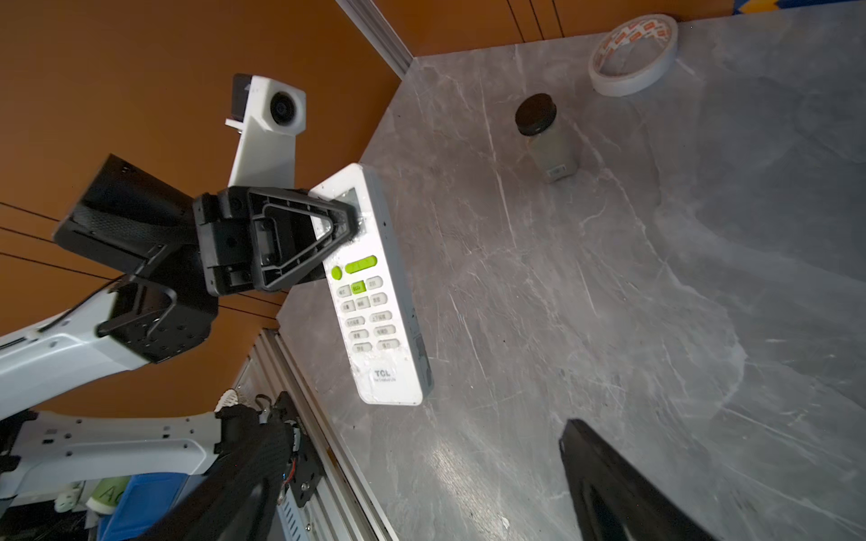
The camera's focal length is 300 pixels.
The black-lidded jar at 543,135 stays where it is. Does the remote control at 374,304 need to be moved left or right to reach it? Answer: right
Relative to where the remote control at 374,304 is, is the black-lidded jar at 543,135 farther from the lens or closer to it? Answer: farther
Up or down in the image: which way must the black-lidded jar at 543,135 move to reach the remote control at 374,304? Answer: down
